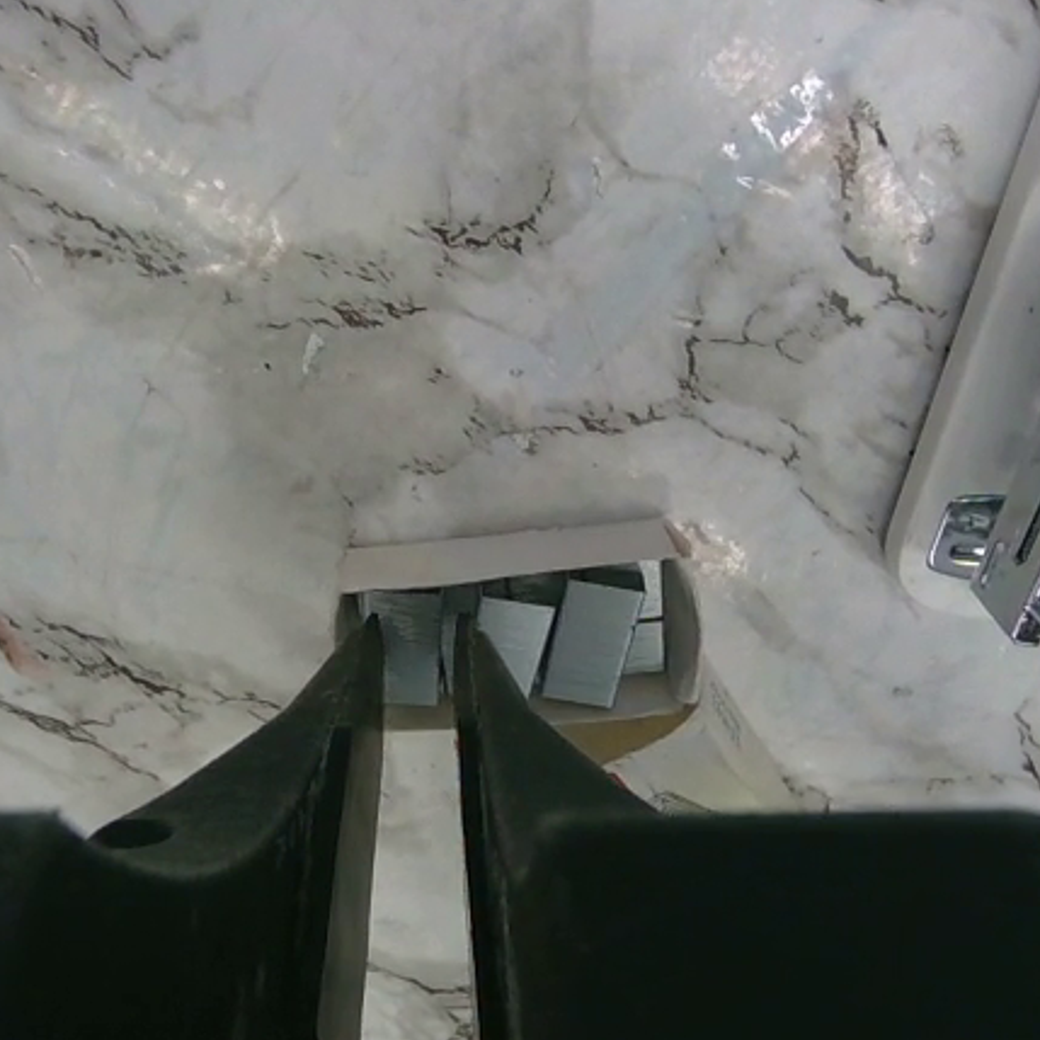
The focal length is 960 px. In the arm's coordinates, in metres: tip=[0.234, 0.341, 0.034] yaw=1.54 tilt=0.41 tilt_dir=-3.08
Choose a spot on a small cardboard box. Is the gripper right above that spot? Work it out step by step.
Small cardboard box: at (566, 549)
Going straight down, the gripper lands at: (421, 625)
Offset right in the picture ~ 0.024 m
Offset up in the picture ~ 0.012 m
Picture right, in the arm's axes = (cos(yaw), sin(yaw)) = (cos(1.54), sin(1.54)) = (0.031, 1.000)
Picture up, in the arm's axes = (-sin(yaw), cos(yaw)) = (-1.000, 0.031)
Move = offset right * picture right + offset up * picture up = 0.024 * (0.031, 1.000) + 0.012 * (-1.000, 0.031) = (-0.011, 0.024) m
Target = tip + move = (0.234, 0.341) + (-0.011, 0.024) = (0.223, 0.365) m
Distance to move = sqrt((-0.011)**2 + 0.024**2) = 0.026 m
Lined up (within 0.02 m)? 0.026 >= 0.02, so no
